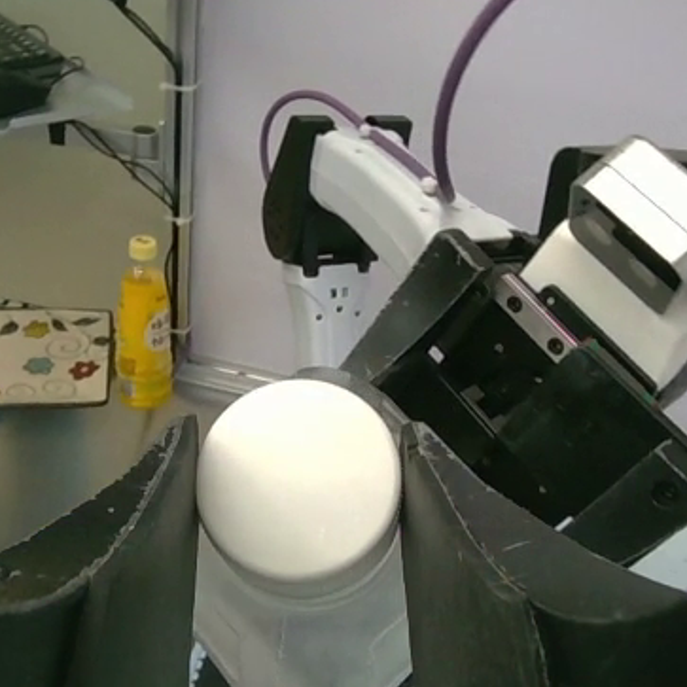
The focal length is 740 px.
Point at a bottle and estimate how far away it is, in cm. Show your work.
Pixel: (144, 322)
Edges: (118, 321), (169, 321)
Apparent size = 169 - 118 = 51 px
True size ~ 5.8 cm
Depth = focal length * true size / apparent size = 740 * 5.8 / 51 = 84.2 cm
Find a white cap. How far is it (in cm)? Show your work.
Pixel: (299, 460)
Edges: (299, 379), (299, 591)
Apparent size = 591 - 379 = 212 px
True size ~ 4.0 cm
Depth = focal length * true size / apparent size = 740 * 4.0 / 212 = 14.0 cm
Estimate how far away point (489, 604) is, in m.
0.067
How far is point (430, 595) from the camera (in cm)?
9.7
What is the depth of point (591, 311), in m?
0.239
